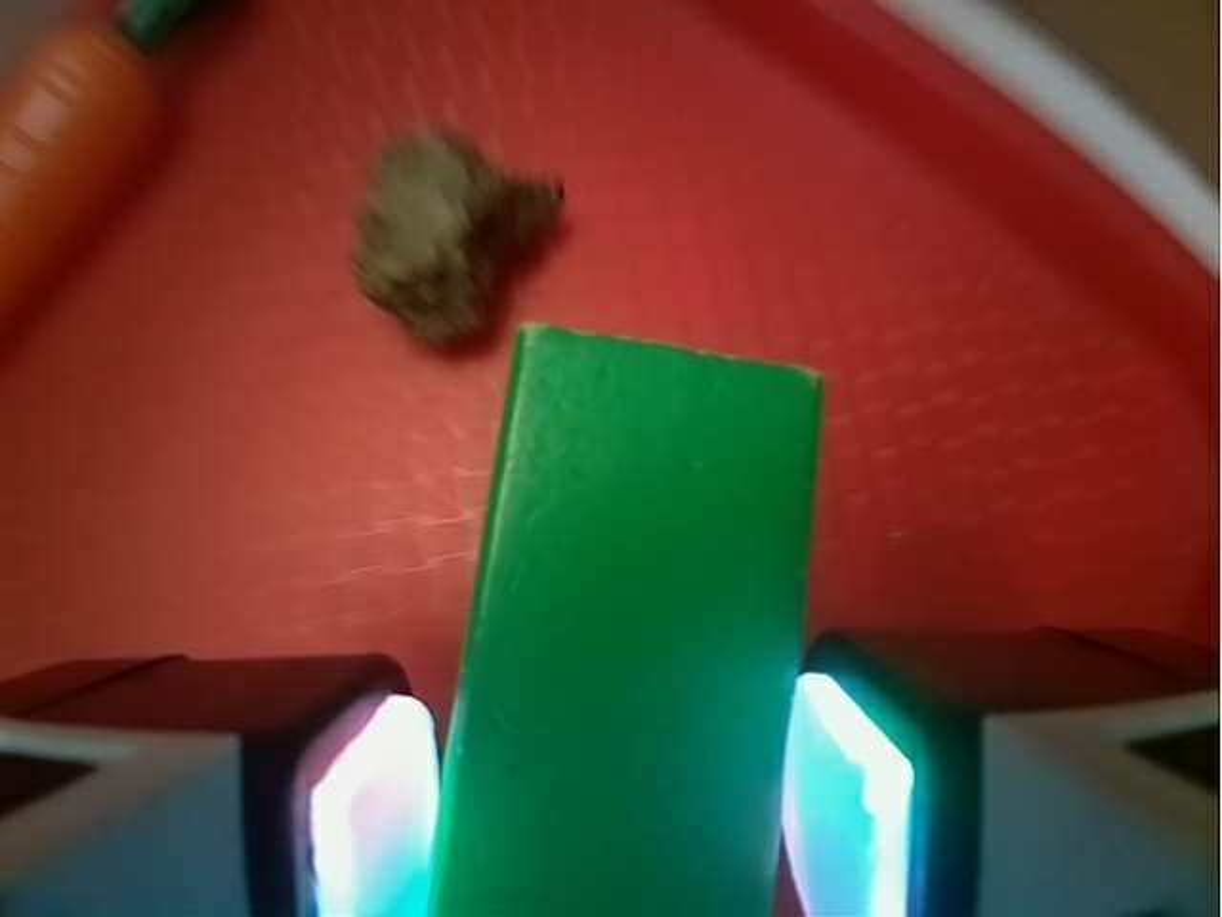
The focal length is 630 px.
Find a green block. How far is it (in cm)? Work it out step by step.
Pixel: (642, 631)
Edge pixels: (469, 618), (801, 658)
Span in the image = √((801 - 469)² + (658 - 618)²) = 334 px
Physical span ≈ 3.9 cm
Depth = focal length · physical span / span in the image = 630 · 3.9 / 334 = 7.4 cm
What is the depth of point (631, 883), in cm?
7.0
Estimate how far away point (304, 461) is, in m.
0.132
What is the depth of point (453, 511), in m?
0.132
